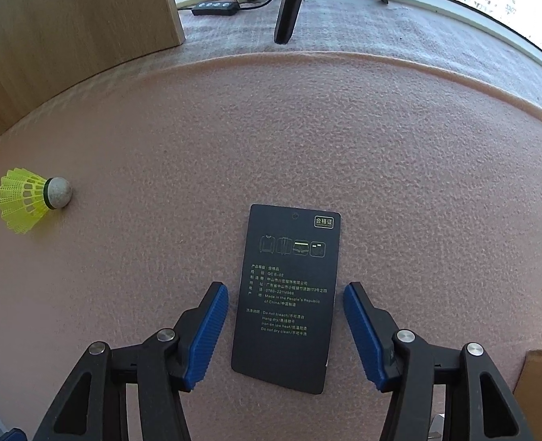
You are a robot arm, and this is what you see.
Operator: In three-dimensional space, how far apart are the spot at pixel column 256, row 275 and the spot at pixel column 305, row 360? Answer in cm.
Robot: roughly 5.2 cm
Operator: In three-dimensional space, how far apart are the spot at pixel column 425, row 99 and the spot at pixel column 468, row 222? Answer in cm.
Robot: roughly 10.2 cm
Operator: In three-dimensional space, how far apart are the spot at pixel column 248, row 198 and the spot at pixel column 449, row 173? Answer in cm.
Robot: roughly 13.3 cm
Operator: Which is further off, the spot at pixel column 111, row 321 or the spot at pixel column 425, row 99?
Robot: The spot at pixel column 425, row 99 is the farther one.
